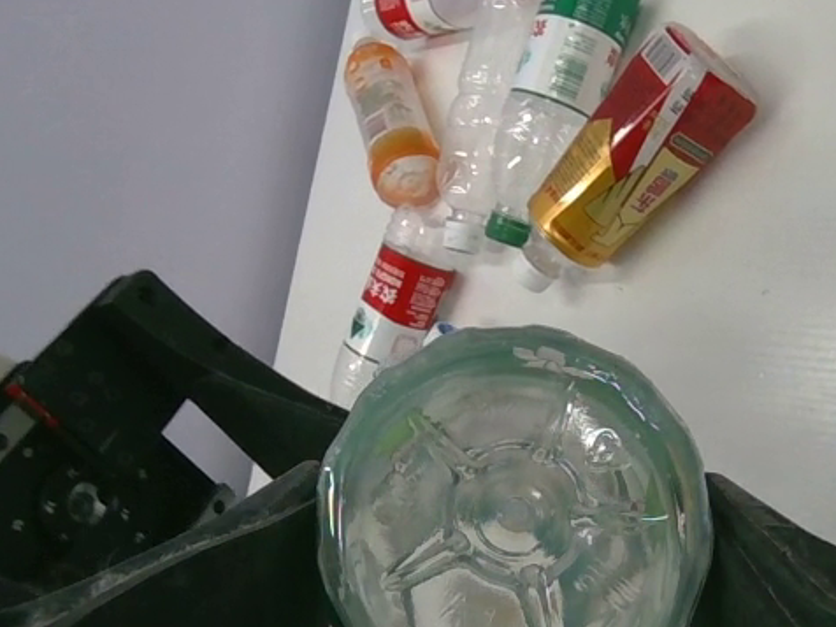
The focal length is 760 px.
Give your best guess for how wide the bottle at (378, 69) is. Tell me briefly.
It's about 5.7 centimeters across.
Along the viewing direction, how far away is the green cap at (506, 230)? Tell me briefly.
54.0 centimeters or so.
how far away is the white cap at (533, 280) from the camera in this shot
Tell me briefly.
Looks like 51.3 centimeters.
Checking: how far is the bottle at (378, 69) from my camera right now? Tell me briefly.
It's roughly 69.6 centimeters from the lens.
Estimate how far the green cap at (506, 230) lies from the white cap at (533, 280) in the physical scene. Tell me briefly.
Approximately 5.1 centimeters.
